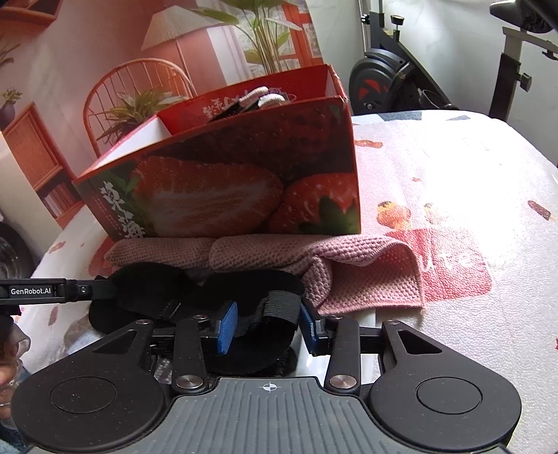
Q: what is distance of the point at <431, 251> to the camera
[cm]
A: 19.2 cm, roughly.
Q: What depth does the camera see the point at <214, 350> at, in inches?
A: Somewhere near 3.5 in.
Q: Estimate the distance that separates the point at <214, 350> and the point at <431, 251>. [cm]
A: Around 19.4 cm, point to point.
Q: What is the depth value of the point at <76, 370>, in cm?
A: About 5.1 cm from the camera.
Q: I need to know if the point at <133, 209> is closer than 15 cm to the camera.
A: no
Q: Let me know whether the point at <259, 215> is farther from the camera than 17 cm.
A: yes
